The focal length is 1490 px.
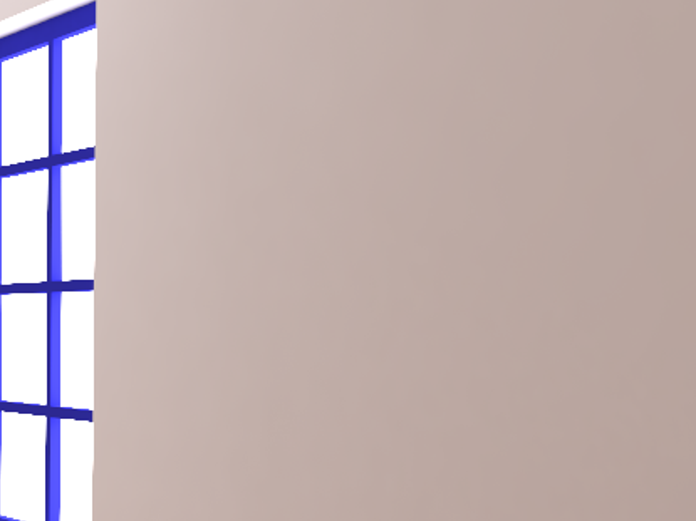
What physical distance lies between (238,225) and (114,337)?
57 cm

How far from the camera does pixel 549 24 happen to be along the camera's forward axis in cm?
238

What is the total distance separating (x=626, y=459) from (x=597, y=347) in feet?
0.57

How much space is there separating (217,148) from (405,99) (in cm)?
60

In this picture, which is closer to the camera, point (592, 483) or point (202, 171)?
point (592, 483)

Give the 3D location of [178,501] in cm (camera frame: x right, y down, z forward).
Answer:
(-37, 53, 320)

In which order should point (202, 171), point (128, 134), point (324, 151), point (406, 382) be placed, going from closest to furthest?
point (406, 382)
point (324, 151)
point (202, 171)
point (128, 134)

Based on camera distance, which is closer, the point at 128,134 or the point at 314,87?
the point at 314,87

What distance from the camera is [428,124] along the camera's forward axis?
8.52ft

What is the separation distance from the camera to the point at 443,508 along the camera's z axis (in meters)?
2.52

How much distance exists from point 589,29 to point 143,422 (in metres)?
1.49

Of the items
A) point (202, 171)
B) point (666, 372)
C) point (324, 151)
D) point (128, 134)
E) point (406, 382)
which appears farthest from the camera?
point (128, 134)

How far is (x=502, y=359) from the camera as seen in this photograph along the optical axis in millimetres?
2427

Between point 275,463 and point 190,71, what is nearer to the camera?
point 275,463

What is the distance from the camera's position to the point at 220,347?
309 cm

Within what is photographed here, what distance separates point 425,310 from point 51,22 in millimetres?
1823

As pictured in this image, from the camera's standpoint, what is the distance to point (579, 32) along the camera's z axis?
2.33 metres

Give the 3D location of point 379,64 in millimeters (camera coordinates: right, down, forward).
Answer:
(53, -347, 2707)

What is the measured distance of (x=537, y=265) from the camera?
2.38 m

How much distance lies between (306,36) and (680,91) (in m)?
0.92

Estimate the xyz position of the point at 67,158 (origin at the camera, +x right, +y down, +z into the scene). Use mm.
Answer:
(-733, -269, 3881)

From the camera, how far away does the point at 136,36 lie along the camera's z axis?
3.41 m

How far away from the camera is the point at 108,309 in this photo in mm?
3480
